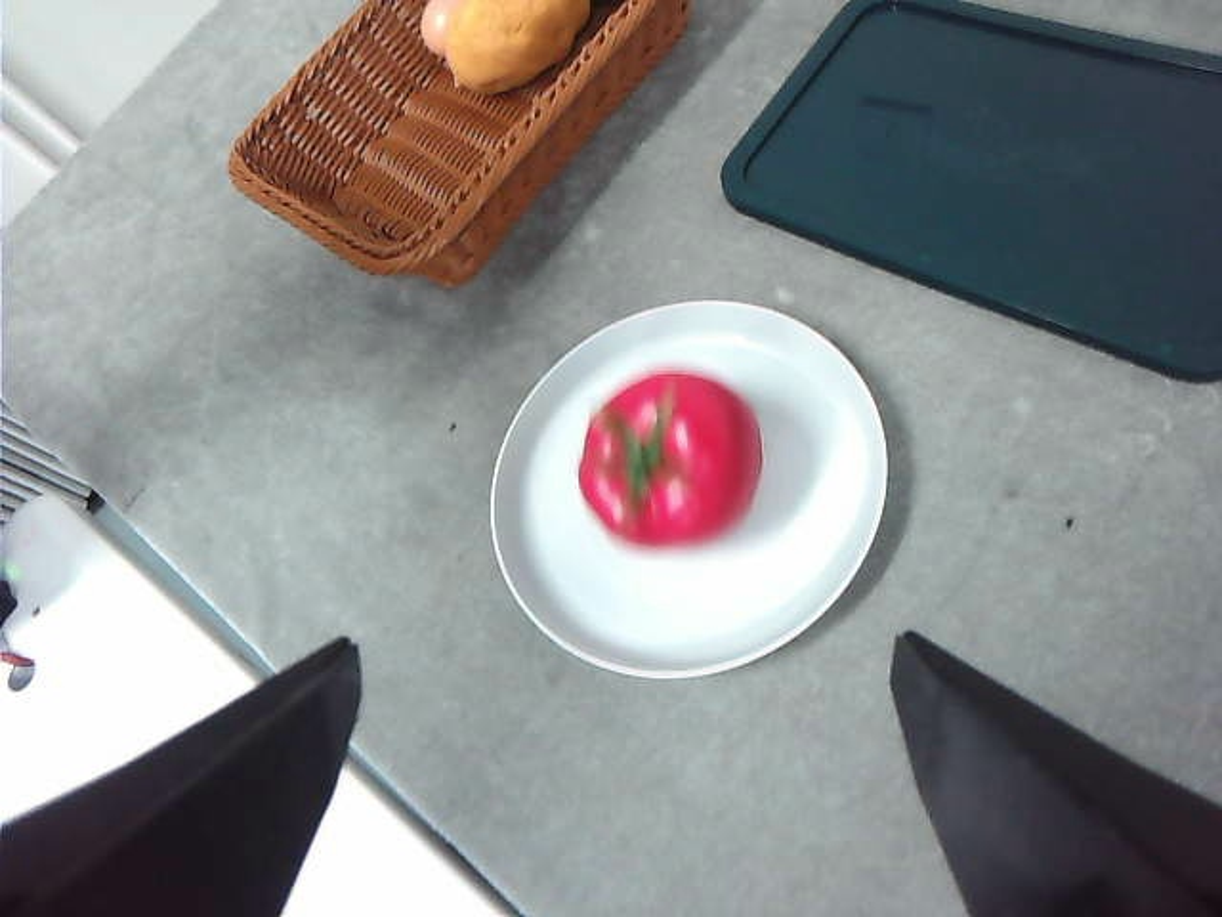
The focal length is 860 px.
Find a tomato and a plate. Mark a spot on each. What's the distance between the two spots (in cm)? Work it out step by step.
Tomato: pixel (669, 461), depth ≈ 34.6 cm
Plate: pixel (802, 556), depth ≈ 37.2 cm
Difference across the image ≈ 7.2 cm
Depth difference = 37.2 - 34.6 = 2.6 cm
Distance = √(difference across the image² + depth difference²) = √(7.2² + 2.6²) = 7.7 cm
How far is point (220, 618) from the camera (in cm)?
47.0
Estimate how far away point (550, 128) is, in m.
0.48
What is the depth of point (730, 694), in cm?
36.1
